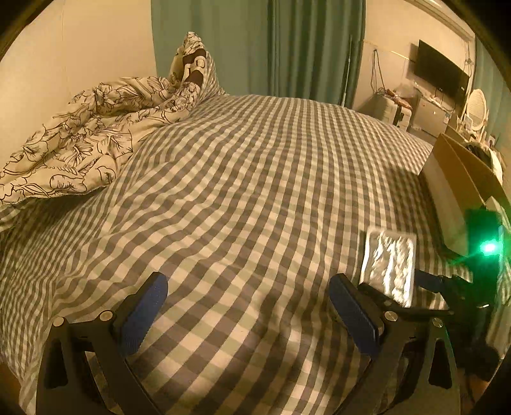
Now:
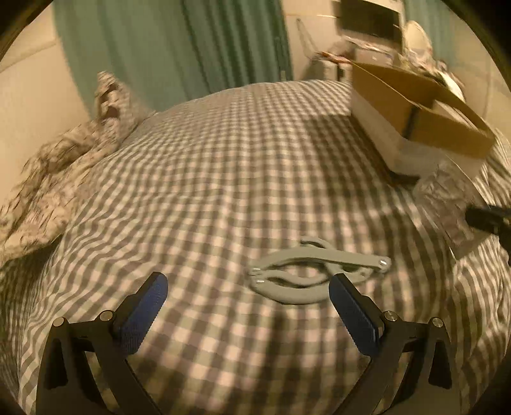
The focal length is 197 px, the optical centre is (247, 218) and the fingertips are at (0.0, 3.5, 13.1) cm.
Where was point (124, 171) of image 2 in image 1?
[206, 148]
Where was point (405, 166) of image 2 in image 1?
[457, 246]
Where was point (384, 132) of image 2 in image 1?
[450, 210]
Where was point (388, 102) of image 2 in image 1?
[461, 184]
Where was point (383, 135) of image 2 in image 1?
[447, 211]
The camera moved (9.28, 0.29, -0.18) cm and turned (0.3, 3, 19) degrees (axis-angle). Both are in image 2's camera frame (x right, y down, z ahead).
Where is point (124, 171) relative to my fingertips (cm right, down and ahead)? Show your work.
Match in image 1: (206, 148)
Lens distortion: too large to triangulate
Depth by eye ≈ 25.8 cm
Right of the camera ≈ -19.3 cm
Down from the camera ≈ -7.3 cm
Offset = (right, down, depth) − fingertips = (-19.3, -7.3, 25.8) − (0.0, 3.5, 13.1) = (-19.3, -10.8, 12.7) cm
Is that point where the fingertips would close? no
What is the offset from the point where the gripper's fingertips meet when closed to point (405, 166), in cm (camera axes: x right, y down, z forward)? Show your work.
Match in image 1: (457, 246)
Lens distortion: too large to triangulate
Depth by eye ≈ 16.4 cm
Right of the camera ≈ 18.0 cm
Down from the camera ≈ -5.9 cm
Offset = (right, down, depth) − fingertips = (18.0, -5.9, 16.4) − (0.0, 3.5, 13.1) = (18.0, -9.4, 3.3) cm
Is that point where the fingertips would close? no
